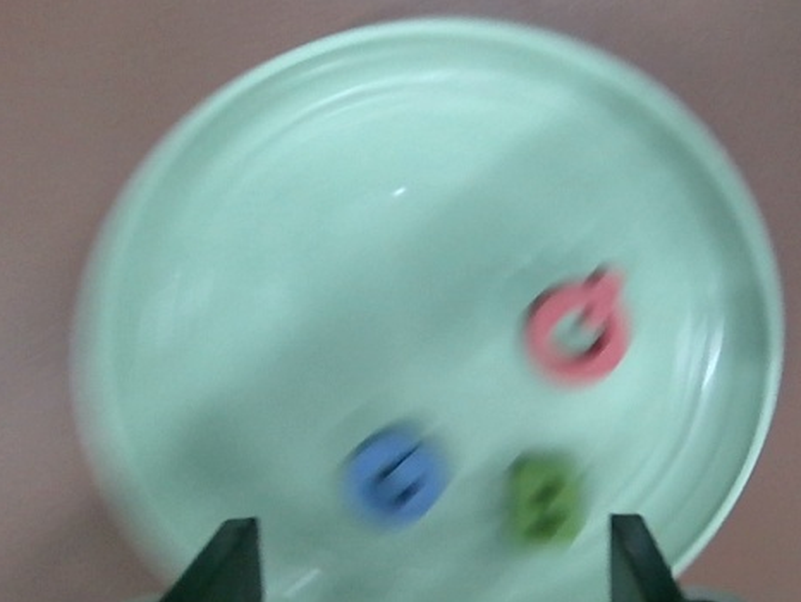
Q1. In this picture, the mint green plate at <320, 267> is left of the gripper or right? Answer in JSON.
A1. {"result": "left"}

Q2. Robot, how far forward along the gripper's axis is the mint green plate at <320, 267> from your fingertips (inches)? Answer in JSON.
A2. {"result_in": 2}

